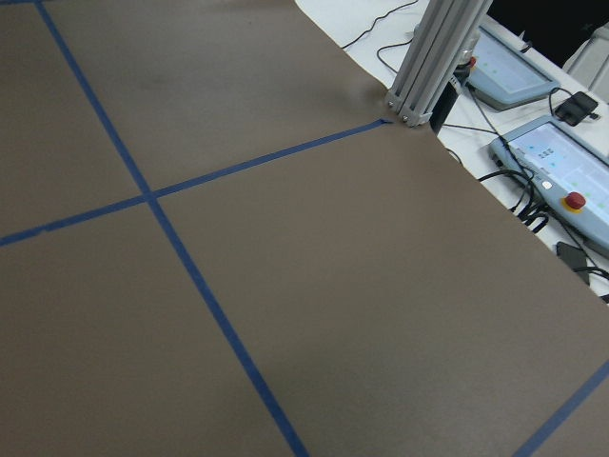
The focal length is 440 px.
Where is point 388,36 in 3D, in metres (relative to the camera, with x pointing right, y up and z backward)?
(0.191, 0.438, -1.012)

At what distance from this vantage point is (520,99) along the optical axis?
0.91 metres

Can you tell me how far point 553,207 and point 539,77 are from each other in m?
0.42

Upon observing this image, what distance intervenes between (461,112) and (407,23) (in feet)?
1.11

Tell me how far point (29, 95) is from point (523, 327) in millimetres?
611

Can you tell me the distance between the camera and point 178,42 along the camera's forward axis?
0.64 metres

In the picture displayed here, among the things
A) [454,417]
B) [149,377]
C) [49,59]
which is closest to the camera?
[149,377]

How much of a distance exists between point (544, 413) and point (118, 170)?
490 mm

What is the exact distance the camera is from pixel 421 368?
41.2 cm

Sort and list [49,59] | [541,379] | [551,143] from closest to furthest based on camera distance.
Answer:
[541,379] < [49,59] < [551,143]

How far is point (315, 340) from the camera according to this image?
0.41 meters

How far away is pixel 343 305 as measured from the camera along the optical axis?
435 millimetres

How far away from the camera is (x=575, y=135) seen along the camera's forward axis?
0.87m

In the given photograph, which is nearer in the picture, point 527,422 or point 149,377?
point 149,377

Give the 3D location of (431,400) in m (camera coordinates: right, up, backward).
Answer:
(0.113, -0.156, -0.395)

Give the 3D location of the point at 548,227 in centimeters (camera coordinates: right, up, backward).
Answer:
(39.9, 0.0, -72.3)

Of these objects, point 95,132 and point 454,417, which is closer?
point 454,417

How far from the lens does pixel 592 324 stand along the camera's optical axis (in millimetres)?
489

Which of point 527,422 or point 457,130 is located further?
point 457,130

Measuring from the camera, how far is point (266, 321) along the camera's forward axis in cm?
40.6

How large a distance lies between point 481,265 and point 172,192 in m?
0.35

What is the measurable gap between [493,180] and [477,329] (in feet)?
1.31

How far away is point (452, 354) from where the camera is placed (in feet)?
1.41
